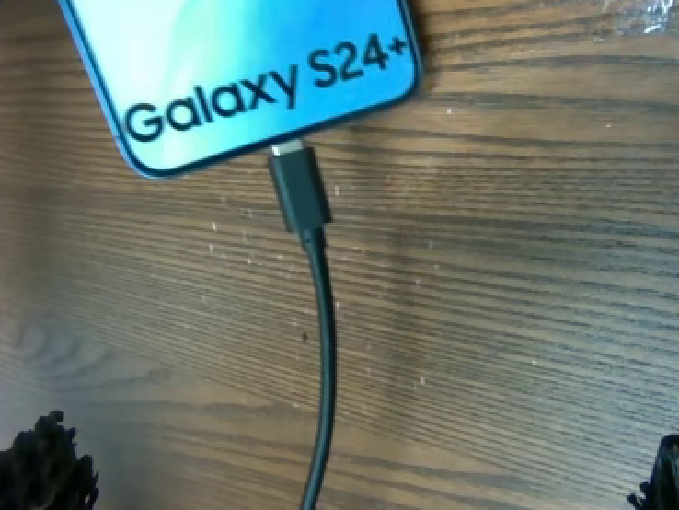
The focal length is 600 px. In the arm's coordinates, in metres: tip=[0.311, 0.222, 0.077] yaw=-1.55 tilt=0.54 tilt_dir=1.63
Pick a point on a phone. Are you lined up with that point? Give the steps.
Phone: at (240, 11)
Where the gripper would land: (543, 258)
Gap right in the picture ≈ -0.069 m
Gap up in the picture ≈ 0.061 m
Picture right, in the arm's axes = (cos(yaw), sin(yaw)) = (cos(-1.55), sin(-1.55)) = (0.021, -1.000)
Picture up, in the arm's axes = (-sin(yaw), cos(yaw)) = (1.000, 0.021)
Move = gap right * picture right + gap up * picture up = -0.069 * (0.021, -1.000) + 0.061 * (1.000, 0.021) = (0.060, 0.070) m
Goal = tip + move = (0.311, 0.222) + (0.060, 0.070) = (0.371, 0.292) m
Distance to move = sqrt(0.060^2 + 0.070^2) = 0.092 m
Lined up (within 0.02 m)? 0.092 >= 0.02, so no
